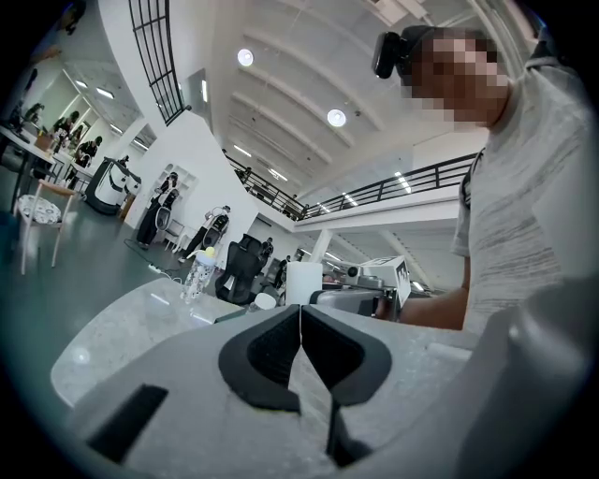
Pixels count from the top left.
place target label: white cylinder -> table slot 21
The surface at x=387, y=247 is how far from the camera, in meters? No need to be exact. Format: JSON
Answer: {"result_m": 3.5}
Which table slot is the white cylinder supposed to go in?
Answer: It should go in table slot 21.
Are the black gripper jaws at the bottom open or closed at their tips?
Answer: The tips are touching or nearly so, so the gripper looks closed.
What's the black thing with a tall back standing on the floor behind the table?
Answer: It looks like a black office chair.
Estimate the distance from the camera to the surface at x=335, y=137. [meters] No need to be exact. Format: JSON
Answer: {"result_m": 4.5}
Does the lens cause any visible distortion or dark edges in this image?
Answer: Yes, it's a wide fisheye-style view with strong curving and dark corners.
